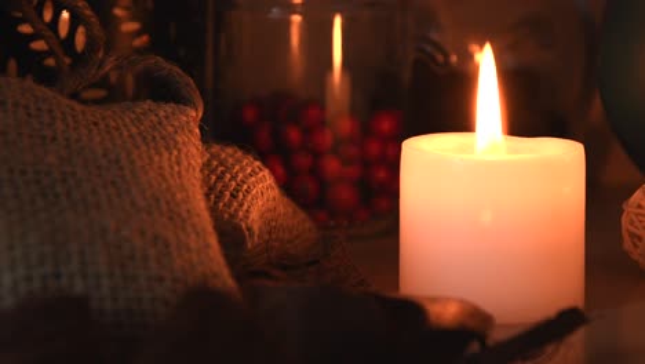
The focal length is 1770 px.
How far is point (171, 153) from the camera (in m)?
0.627
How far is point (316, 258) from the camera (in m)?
0.722
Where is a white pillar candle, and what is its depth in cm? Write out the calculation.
Location: (494, 221)
Edges: (414, 138), (574, 304)
Apparent span = √((574 - 414)² + (304 - 138)²) = 231 px
Actual span ≈ 8.7 cm
Distance = focal length · actual span / apparent span = 1770 · 8.7 / 231 = 66.7 cm
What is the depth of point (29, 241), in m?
0.562
